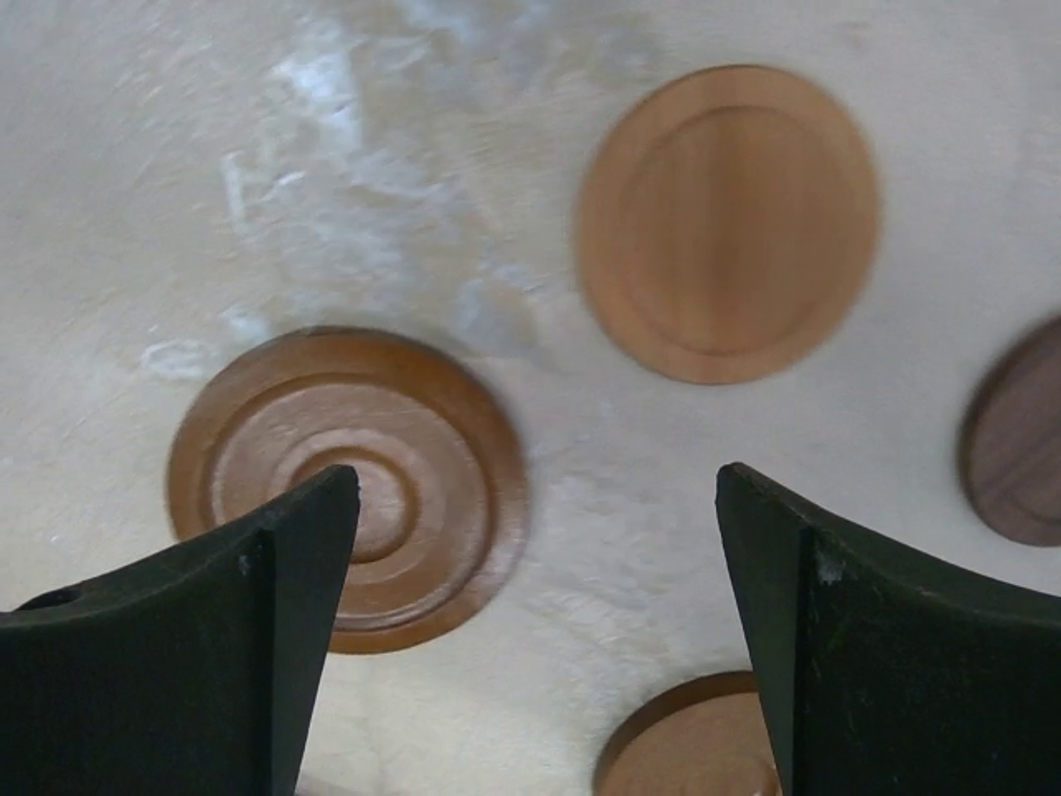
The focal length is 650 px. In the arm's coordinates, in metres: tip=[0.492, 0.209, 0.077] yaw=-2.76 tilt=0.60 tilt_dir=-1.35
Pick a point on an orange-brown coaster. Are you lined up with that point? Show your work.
Orange-brown coaster: pixel (373, 402)
Spot straight below the gripper: (517, 402)
Error right in the image ≈ -0.044 m
Error up in the image ≈ 0.004 m
Image right, in the arm's axes = (cos(yaw), sin(yaw)) = (cos(-2.76), sin(-2.76)) = (-0.928, -0.372)
Image up, in the arm's axes = (-sin(yaw), cos(yaw)) = (0.372, -0.928)
Move = error right × image right + error up × image up = -0.044 × (-0.928, -0.372) + 0.004 × (0.372, -0.928) = (0.042, 0.013) m
Goal = tip + move = (0.492, 0.209) + (0.042, 0.013) = (0.534, 0.222) m
Length of the move = √(0.042² + 0.013²) = 0.044 m
Lined up (within 0.02 m)? 0.044 ≥ 0.02, so no
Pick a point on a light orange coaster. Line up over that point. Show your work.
Light orange coaster: pixel (698, 738)
Spot straight below the gripper: (517, 402)
Error right in the image ≈ 0.067 m
Error up in the image ≈ -0.138 m
Image right, in the arm's axes = (cos(yaw), sin(yaw)) = (cos(-2.76), sin(-2.76)) = (-0.928, -0.372)
Image up, in the arm's axes = (-sin(yaw), cos(yaw)) = (0.372, -0.928)
Move = error right × image right + error up × image up = 0.067 × (-0.928, -0.372) + (-0.138) × (0.372, -0.928) = (-0.114, 0.103) m
Goal = tip + move = (0.492, 0.209) + (-0.114, 0.103) = (0.378, 0.312) m
Length of the move = √((-0.114)² + 0.103²) = 0.154 m
Lined up before the move (within 0.02 m)? 0.154 ≥ 0.02, so no
